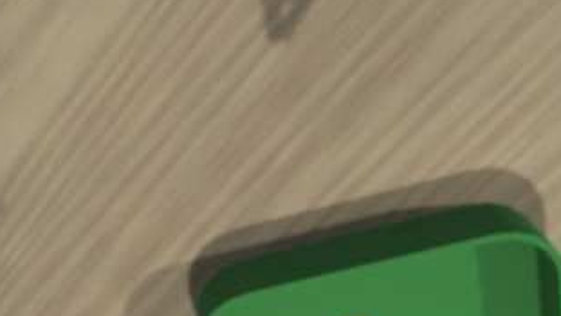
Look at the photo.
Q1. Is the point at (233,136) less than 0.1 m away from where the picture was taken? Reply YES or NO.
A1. NO.

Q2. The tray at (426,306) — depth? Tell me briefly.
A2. Approximately 0.221 m.

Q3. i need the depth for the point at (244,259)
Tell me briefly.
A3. About 0.210 m.

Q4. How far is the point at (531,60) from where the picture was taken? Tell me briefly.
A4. 0.197 m, roughly.

